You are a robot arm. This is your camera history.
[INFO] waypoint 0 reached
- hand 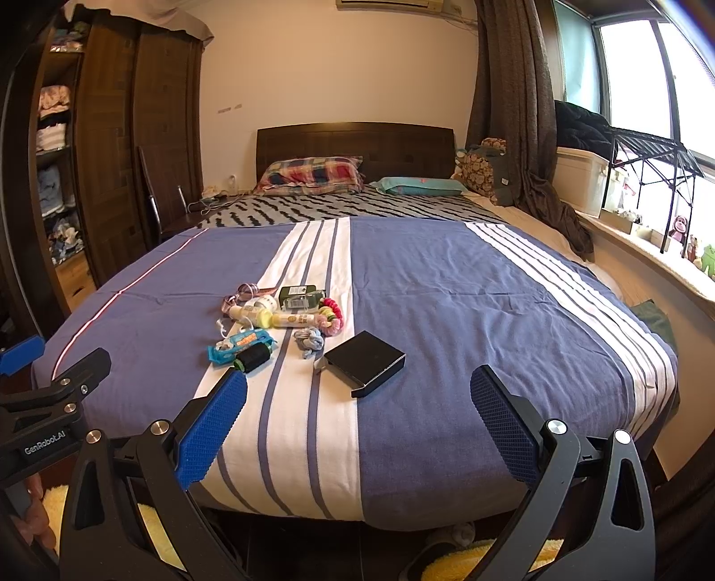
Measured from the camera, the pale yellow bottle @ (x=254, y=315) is 398 millimetres away.
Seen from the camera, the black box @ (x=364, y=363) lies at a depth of 307 millimetres.
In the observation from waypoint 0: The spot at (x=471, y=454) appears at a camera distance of 235 millimetres.
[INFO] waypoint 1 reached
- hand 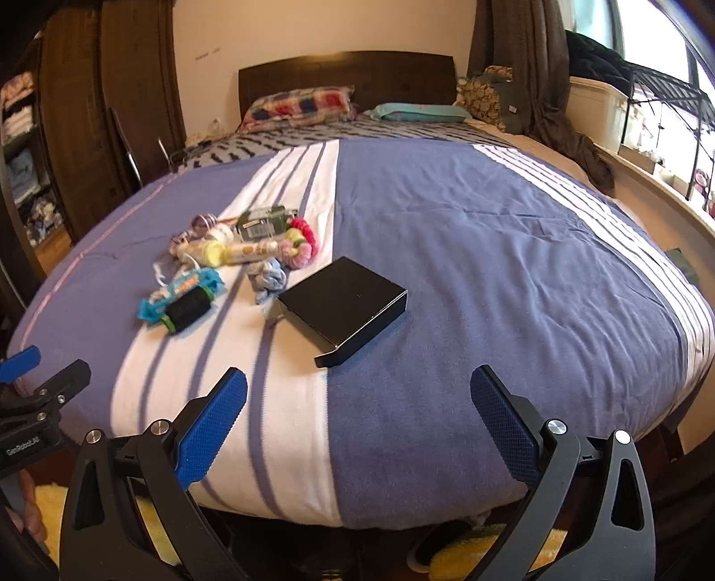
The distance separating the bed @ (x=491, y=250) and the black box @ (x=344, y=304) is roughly 179 millimetres.
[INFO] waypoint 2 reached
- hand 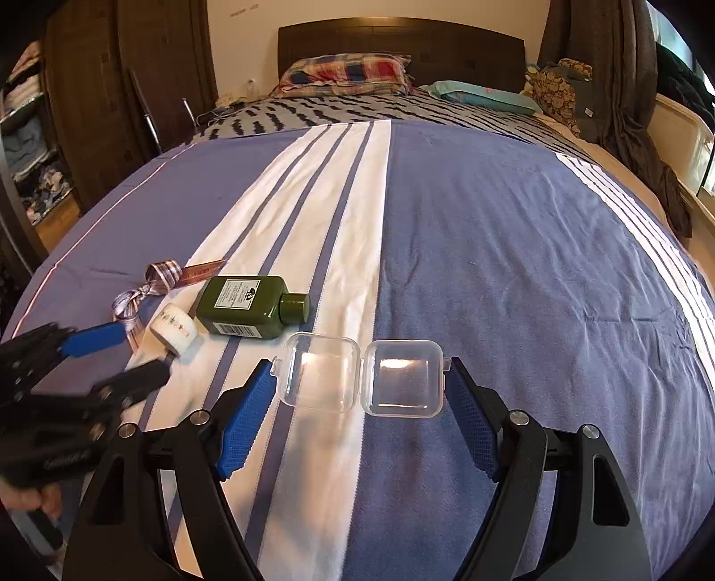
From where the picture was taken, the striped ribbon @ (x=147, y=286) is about 204 millimetres away.
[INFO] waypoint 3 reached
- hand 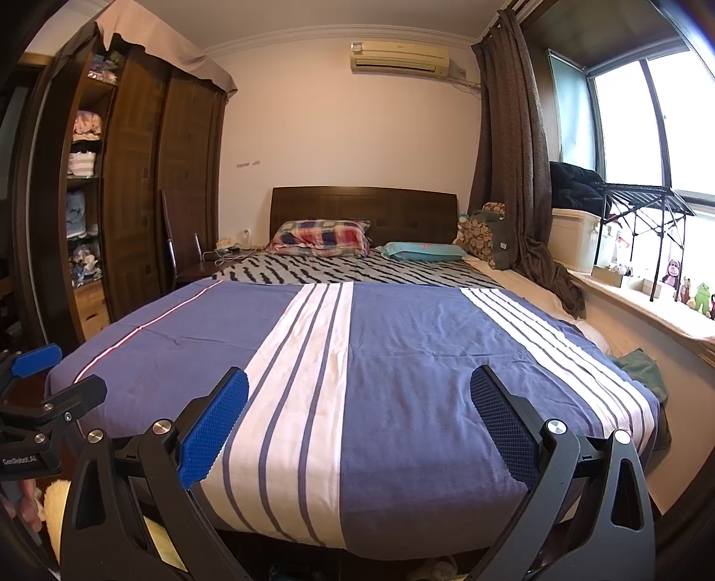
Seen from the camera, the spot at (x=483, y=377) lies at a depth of 93 millimetres.
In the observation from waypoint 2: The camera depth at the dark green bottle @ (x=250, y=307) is 170 millimetres.
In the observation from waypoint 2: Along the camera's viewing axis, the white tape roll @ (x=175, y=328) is 159 millimetres out.
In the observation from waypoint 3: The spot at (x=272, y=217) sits 2052 millimetres from the camera.
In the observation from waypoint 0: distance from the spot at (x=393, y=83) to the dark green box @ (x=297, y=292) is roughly 1954 millimetres
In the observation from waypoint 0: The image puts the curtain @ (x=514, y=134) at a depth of 1194 millimetres.
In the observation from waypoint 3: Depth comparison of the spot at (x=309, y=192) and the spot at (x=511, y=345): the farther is the spot at (x=309, y=192).
